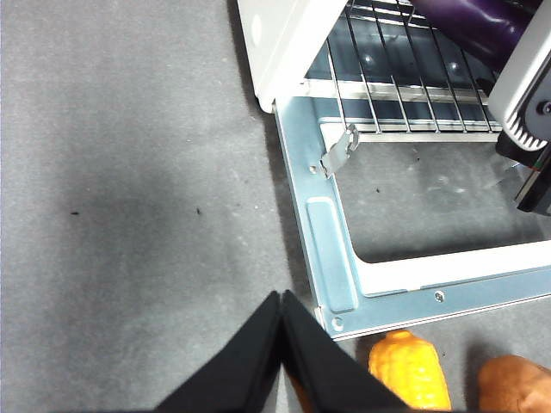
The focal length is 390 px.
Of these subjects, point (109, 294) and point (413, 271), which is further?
point (413, 271)

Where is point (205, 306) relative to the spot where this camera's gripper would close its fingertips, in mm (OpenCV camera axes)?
(-49, 33, 122)

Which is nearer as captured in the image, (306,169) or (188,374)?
(188,374)

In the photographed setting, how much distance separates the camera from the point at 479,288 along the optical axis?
26.8cm

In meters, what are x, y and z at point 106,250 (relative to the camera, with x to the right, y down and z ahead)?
(-0.107, 0.027, 0.238)

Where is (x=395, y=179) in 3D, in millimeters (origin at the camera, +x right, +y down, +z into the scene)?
(97, -24, 334)

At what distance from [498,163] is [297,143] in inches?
9.21

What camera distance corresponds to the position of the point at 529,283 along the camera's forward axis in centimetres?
28.3

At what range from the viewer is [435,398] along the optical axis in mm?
228

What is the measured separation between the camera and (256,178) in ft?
0.954

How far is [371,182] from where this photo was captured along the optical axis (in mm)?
325

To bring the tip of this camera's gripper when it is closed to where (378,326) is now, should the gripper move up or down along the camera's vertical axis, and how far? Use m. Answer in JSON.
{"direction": "down", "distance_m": 0.041}

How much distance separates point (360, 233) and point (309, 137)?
0.087 meters

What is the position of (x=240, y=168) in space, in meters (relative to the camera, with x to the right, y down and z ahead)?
(-0.031, -0.029, 0.290)

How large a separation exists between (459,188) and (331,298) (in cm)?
19.4

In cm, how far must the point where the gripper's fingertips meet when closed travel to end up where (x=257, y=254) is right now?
14.7

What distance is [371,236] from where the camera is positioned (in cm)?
30.5

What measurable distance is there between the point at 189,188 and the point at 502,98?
0.193 m

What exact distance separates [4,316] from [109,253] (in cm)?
6.1

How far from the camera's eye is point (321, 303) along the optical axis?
0.226 metres

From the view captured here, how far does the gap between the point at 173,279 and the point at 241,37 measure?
214 mm

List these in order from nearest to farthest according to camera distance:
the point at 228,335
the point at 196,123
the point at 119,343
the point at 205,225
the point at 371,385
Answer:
the point at 371,385 < the point at 119,343 < the point at 228,335 < the point at 205,225 < the point at 196,123

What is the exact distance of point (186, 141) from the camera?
28.3cm

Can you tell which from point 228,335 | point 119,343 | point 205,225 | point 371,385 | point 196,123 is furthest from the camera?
point 196,123

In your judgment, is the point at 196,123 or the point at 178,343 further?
the point at 196,123

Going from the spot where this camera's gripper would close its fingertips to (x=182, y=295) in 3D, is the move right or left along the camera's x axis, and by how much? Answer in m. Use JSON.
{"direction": "left", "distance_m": 0.063}

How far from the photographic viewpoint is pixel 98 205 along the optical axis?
9.70 inches
